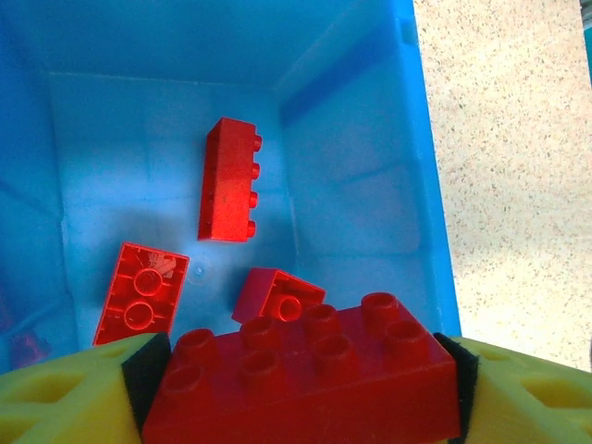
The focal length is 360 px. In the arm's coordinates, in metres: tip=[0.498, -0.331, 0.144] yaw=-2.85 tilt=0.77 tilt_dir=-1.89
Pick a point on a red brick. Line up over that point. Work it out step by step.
Red brick: at (305, 364)
Going straight down, the gripper lands at: (300, 353)
Gap right in the picture: about -0.005 m
Gap up in the picture: about 0.000 m
Picture right, in the arm's axes = (cos(yaw), sin(yaw)) = (cos(-2.85), sin(-2.85)) = (-0.958, -0.287)
Picture up, in the arm's axes = (-sin(yaw), cos(yaw)) = (0.287, -0.958)
Move = gap right * picture right + gap up * picture up = -0.005 * (-0.958, -0.287) + 0.000 * (0.287, -0.958) = (0.005, 0.001) m
Target = tip + move = (0.498, -0.331) + (0.005, 0.001) = (0.503, -0.330) m
Length of the move = sqrt(0.005^2 + 0.001^2) = 0.005 m
Already lined up (within 0.02 m)? 0.005 < 0.02, so yes
